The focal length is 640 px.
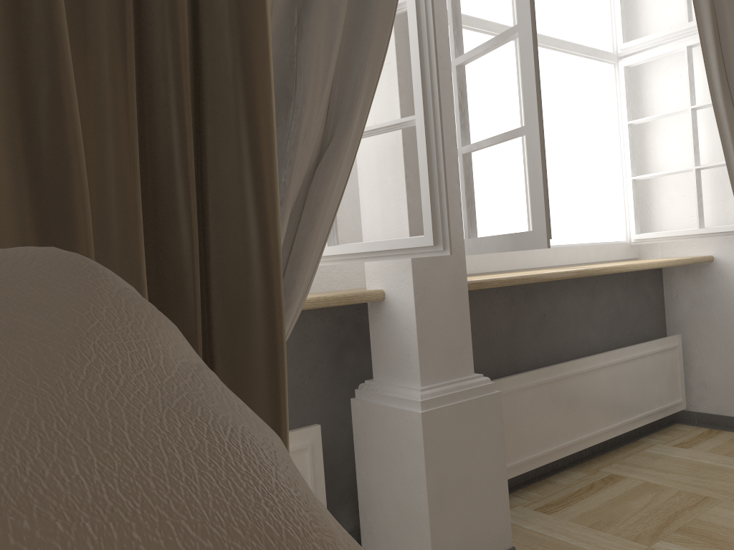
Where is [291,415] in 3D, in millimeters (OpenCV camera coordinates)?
(-217, 405, 1826)

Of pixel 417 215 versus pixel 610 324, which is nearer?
pixel 417 215

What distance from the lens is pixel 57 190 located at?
696mm

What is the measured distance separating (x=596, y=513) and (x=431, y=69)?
153cm

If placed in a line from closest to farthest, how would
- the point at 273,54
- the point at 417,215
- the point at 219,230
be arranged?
the point at 219,230 < the point at 273,54 < the point at 417,215

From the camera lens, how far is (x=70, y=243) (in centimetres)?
70

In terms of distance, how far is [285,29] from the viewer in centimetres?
107

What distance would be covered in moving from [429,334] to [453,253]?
0.77ft

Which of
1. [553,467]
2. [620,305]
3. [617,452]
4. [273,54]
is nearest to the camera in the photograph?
[273,54]

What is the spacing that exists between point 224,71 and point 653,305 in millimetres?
2724

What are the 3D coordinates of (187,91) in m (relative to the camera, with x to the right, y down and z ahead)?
(-0.24, -0.24, 0.85)

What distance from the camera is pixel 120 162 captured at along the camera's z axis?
821mm

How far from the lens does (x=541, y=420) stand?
2335 mm

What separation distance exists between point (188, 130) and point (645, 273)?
2677 millimetres

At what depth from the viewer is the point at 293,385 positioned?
72.2 inches

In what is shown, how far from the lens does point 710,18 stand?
1.91 m

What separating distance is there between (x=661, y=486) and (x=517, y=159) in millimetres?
1389

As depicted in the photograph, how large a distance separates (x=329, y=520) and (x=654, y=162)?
10.8ft

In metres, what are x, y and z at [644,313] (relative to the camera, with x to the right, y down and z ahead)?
(1.31, 0.18, 3.00)

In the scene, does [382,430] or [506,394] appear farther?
[506,394]

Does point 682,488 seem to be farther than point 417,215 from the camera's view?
Yes

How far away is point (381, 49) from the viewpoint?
3.75ft

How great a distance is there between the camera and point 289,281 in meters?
1.00
